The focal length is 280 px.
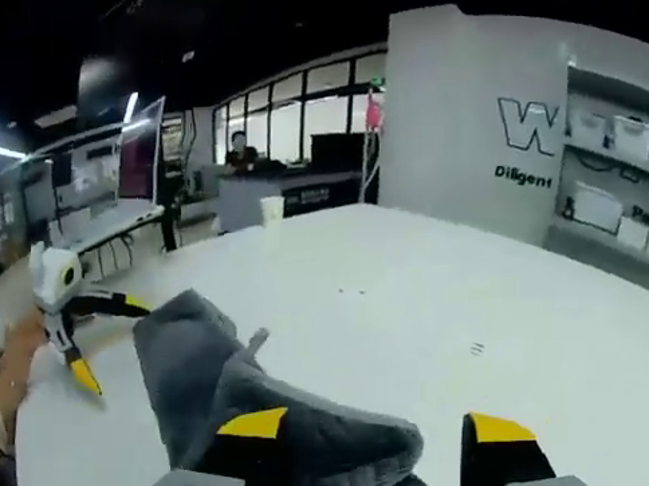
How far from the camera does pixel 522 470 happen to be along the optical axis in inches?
1.83

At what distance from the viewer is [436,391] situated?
0.808 feet

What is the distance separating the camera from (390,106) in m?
2.59

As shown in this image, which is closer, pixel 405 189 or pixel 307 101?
pixel 405 189

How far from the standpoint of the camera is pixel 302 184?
96.16 inches

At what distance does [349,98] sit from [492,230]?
2.75 metres

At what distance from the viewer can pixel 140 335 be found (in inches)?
12.12

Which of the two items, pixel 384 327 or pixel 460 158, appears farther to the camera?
pixel 460 158

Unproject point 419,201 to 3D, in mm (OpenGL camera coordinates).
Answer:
(918, 428, -2681)

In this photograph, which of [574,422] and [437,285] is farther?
[437,285]

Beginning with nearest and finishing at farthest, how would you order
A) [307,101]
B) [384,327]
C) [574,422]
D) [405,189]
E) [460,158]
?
[574,422]
[384,327]
[460,158]
[405,189]
[307,101]

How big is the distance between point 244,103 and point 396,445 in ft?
21.40

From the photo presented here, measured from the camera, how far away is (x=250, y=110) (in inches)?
214.45

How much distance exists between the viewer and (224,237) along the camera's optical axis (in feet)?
2.53

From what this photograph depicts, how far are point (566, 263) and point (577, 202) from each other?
4.497ft

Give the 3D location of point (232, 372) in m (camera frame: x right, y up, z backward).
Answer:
(-0.066, -0.085, -0.172)

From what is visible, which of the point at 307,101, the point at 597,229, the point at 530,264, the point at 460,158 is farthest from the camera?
the point at 307,101

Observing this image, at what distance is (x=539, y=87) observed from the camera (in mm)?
1642

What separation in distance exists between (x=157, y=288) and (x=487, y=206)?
256.9cm

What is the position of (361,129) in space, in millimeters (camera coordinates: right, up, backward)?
(460, 1603, -3720)

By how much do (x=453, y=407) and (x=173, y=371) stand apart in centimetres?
28.4

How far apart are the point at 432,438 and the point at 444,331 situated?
0.18 metres

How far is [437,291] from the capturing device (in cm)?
45.3
